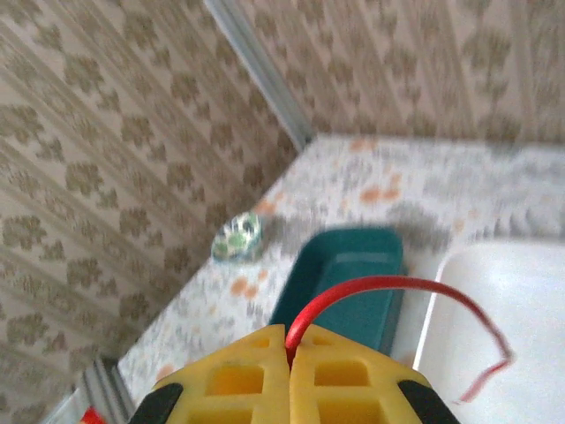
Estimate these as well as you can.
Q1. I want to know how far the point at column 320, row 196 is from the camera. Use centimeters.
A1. 72.2 cm.

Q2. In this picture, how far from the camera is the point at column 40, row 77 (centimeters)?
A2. 59.5 cm.

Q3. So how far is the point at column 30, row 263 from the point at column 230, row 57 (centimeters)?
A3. 59.7 cm.

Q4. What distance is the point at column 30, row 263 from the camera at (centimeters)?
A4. 63.8 cm.

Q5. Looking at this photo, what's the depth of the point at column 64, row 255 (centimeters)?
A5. 67.1 cm.

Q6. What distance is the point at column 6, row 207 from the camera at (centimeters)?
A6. 60.1 cm.

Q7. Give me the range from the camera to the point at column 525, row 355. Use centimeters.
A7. 35.5 cm.

